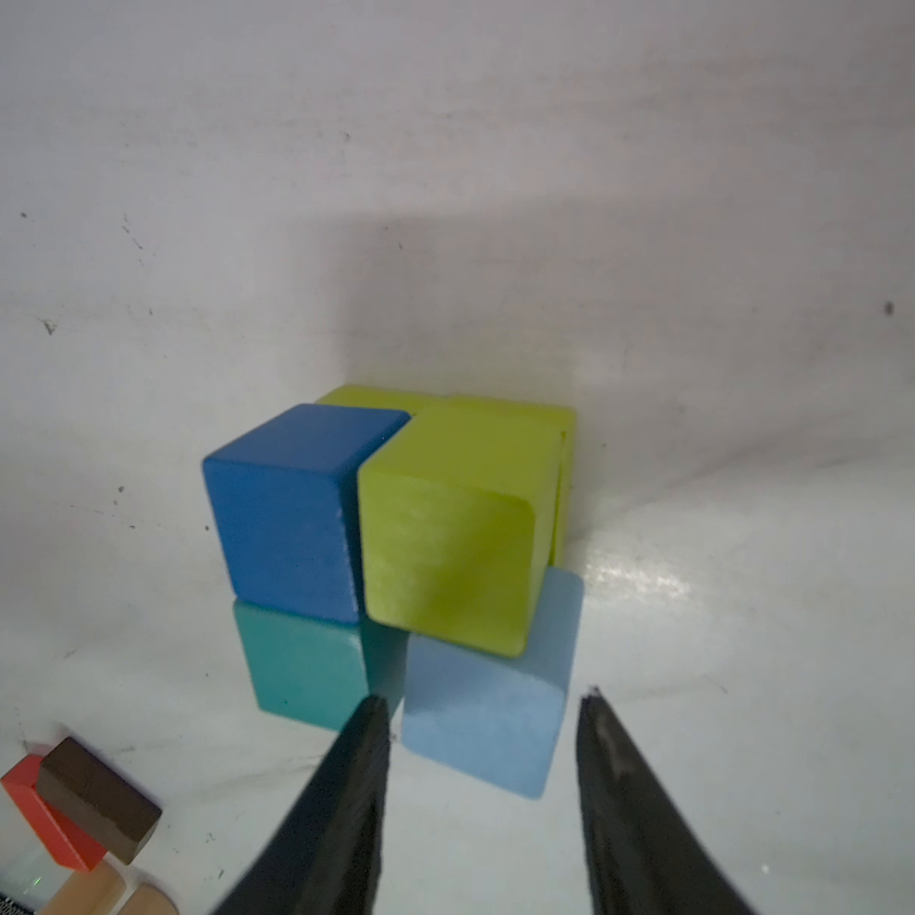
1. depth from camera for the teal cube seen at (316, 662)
That's 10.5 cm.
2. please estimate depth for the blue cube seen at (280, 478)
9.0 cm from the camera.
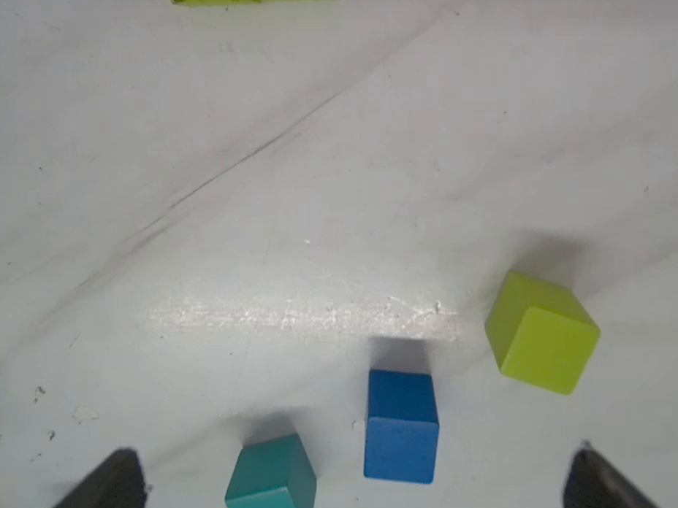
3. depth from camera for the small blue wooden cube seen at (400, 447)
That's 20.5 cm.
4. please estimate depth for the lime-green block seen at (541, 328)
18.5 cm from the camera.
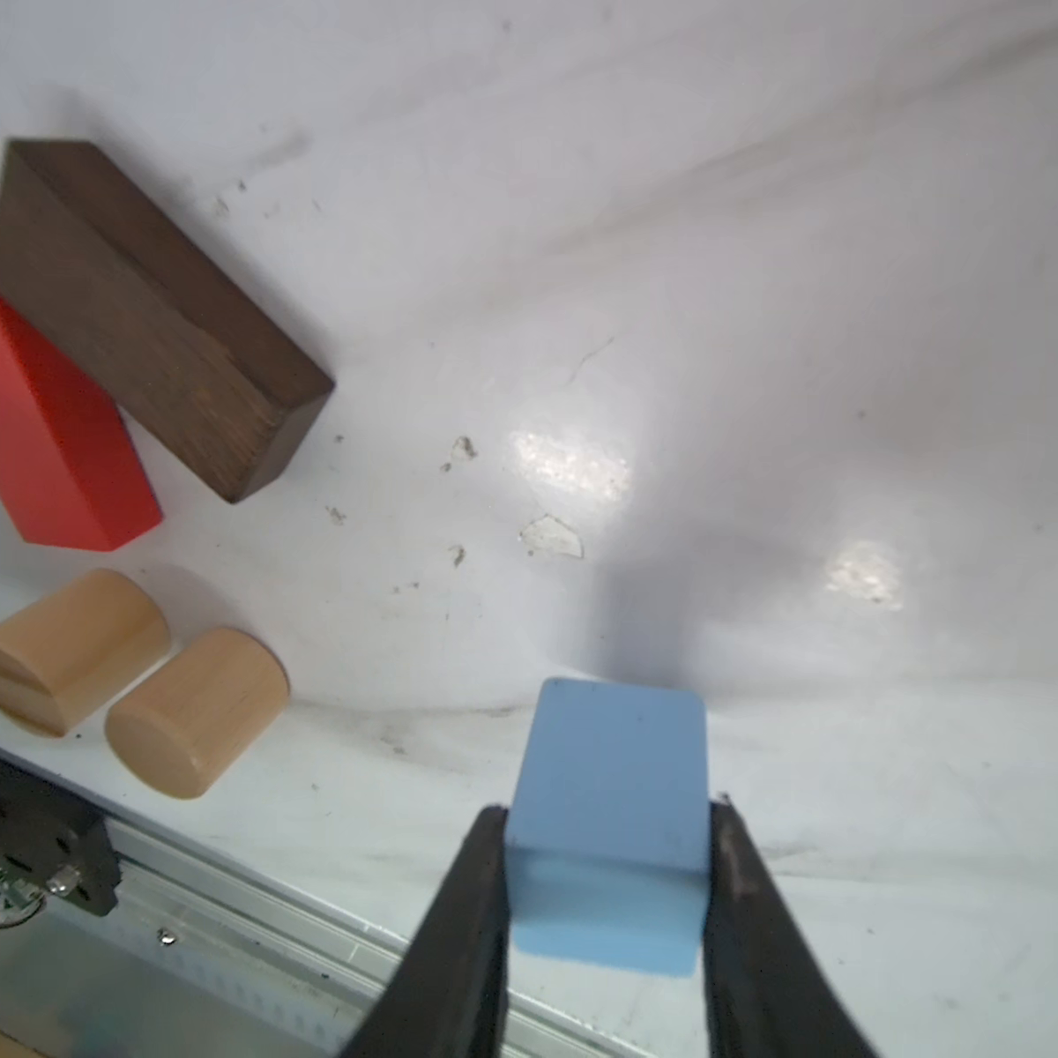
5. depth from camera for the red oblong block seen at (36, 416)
That's 12.5 cm.
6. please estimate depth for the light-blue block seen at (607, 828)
8.5 cm from the camera.
